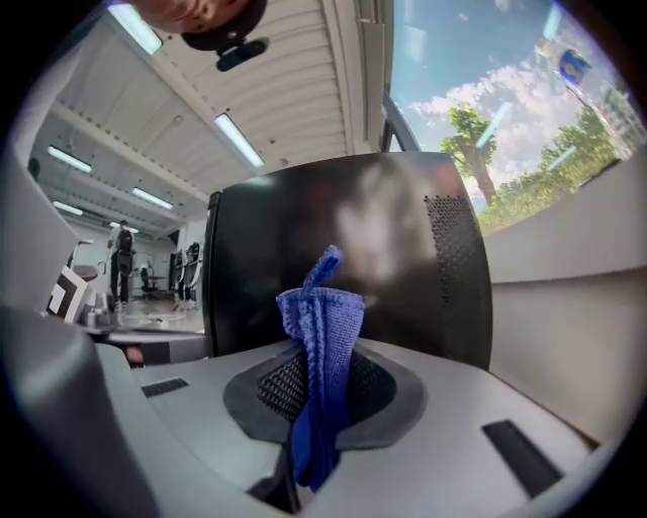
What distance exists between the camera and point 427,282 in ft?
0.46

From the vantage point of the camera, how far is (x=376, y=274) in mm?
146

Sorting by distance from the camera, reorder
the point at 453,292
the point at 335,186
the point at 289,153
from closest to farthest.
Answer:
1. the point at 453,292
2. the point at 335,186
3. the point at 289,153

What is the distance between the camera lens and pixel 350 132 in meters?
2.12

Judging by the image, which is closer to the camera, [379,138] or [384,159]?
[384,159]

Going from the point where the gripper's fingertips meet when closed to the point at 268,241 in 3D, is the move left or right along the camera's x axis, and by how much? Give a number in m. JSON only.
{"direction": "left", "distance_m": 0.062}

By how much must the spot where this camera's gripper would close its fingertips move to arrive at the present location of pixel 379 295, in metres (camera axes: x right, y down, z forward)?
(0.058, -0.018, 0.037)

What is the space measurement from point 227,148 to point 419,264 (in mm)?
3629

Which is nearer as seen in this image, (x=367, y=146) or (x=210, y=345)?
(x=210, y=345)

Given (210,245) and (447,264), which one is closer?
(447,264)

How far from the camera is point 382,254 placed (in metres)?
0.15

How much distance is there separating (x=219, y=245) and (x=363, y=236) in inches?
7.44

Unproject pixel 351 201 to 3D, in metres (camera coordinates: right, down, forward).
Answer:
(0.026, -0.065, 0.162)

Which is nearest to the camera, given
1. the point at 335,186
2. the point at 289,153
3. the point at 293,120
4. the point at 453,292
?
the point at 453,292

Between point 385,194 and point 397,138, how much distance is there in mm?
1423

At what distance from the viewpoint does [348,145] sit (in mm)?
2435

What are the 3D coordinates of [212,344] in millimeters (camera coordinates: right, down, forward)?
(-156, 115, 164)

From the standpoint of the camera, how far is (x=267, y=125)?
78.66 inches

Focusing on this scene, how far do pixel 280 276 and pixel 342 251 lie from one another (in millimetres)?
73

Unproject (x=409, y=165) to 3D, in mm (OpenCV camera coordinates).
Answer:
(100, -116, 156)

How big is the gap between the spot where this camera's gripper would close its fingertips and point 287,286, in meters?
0.07

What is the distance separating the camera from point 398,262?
0.469 feet

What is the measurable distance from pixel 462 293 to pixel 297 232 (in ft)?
0.62

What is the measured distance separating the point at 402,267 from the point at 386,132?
1971 mm

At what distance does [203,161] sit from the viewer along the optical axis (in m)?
2.36

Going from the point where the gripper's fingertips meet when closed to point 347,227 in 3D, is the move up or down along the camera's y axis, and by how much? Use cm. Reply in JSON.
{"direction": "up", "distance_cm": 8.8}

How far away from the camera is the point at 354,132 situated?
2.06m
